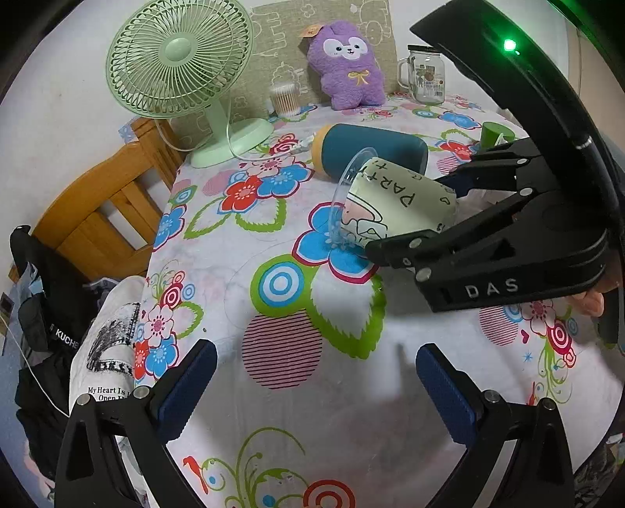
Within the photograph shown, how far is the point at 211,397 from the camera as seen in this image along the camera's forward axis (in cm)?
14.2

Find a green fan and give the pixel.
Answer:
[183,74]

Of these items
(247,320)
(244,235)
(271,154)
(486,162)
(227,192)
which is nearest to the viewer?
(486,162)

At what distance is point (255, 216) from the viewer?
24.3 cm

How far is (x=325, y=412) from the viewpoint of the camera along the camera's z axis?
12.6cm

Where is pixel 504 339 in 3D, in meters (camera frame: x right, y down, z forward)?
(0.130, 0.046, 0.122)

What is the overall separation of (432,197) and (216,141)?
410 millimetres

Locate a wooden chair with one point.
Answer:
(102, 211)

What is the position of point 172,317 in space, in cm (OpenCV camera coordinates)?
(-13.0, 4.1, 19.0)

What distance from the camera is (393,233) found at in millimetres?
137

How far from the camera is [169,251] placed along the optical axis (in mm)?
246

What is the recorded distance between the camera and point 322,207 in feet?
0.751

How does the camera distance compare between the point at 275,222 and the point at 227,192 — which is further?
the point at 227,192

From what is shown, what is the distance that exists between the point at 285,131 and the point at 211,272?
31.0cm

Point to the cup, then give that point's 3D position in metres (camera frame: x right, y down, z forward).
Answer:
[390,206], at (0.044, -0.038, 0.131)

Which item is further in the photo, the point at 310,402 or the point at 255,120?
the point at 255,120

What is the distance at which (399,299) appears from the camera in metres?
0.158

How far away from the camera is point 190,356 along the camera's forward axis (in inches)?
3.52

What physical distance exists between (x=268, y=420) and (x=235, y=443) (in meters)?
0.030

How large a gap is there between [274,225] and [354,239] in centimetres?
9.8
